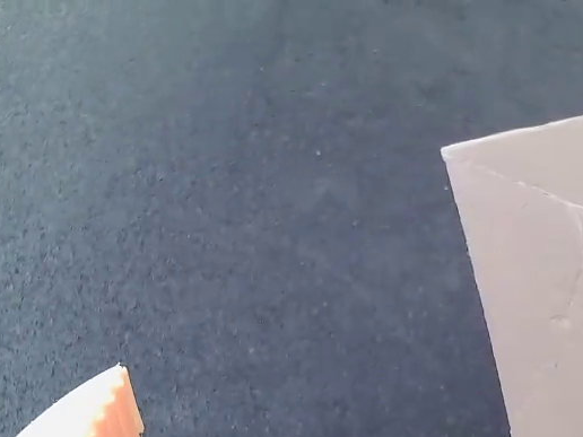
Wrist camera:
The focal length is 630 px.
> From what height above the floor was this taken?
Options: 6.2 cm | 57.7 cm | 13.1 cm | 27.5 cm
27.5 cm
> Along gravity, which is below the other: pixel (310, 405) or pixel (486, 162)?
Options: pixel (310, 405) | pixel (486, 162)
pixel (310, 405)
